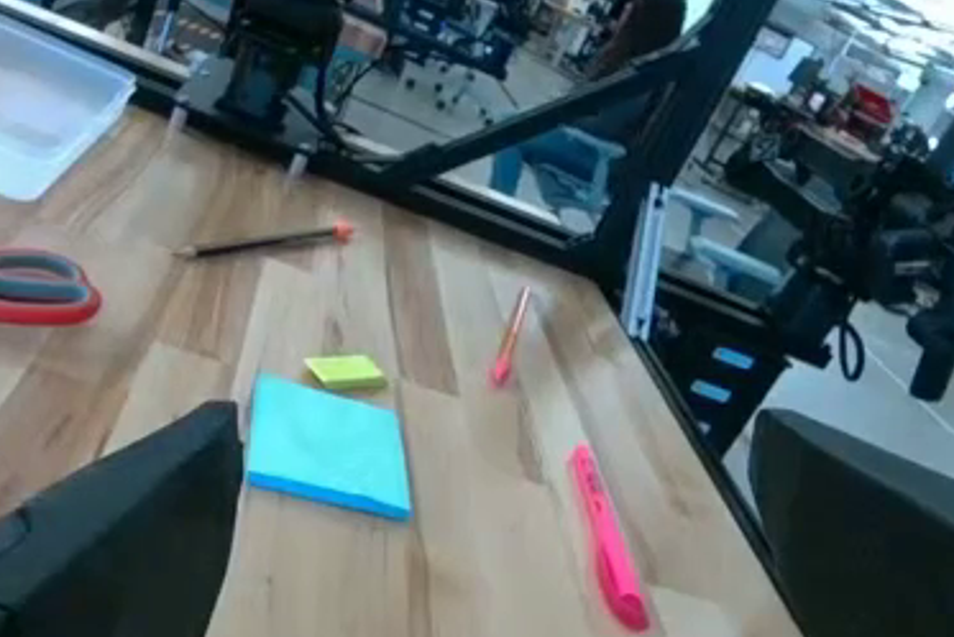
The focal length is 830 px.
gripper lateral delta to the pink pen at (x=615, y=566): Right 3 inches
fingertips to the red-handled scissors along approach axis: 10 inches
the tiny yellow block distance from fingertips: 14 inches
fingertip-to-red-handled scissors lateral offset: Left 8 inches
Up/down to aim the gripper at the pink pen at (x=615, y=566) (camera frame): Down
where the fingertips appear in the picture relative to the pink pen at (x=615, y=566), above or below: Above
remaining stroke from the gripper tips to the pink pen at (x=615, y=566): 9 inches
